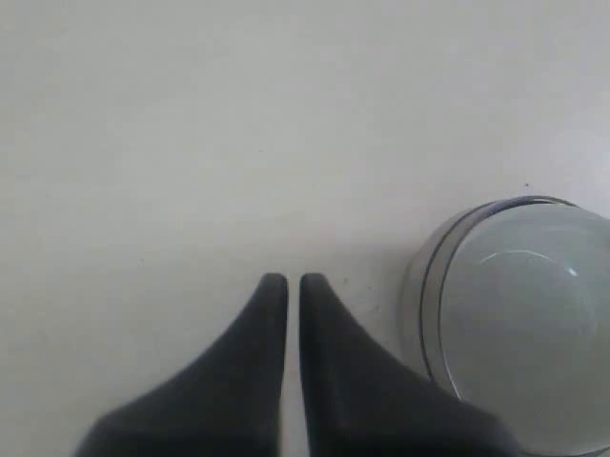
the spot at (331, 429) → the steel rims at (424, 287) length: 7.9 inches
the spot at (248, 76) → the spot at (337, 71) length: 2.6 inches
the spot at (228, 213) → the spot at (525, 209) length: 6.8 inches
